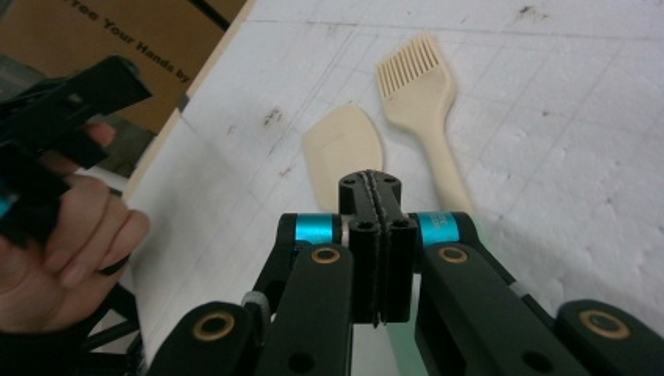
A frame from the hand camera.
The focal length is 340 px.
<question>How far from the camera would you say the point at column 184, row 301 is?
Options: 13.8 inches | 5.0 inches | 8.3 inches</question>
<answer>8.3 inches</answer>
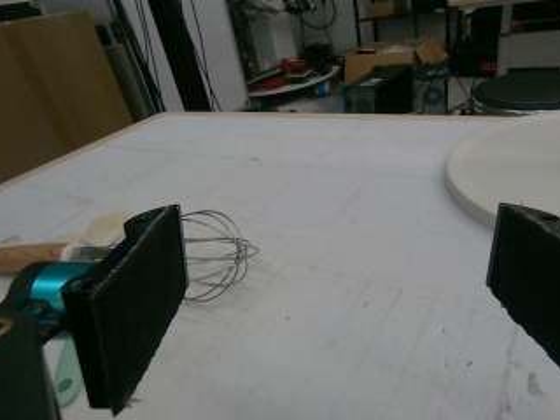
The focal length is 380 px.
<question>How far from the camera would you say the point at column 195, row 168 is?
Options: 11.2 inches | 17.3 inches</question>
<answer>17.3 inches</answer>
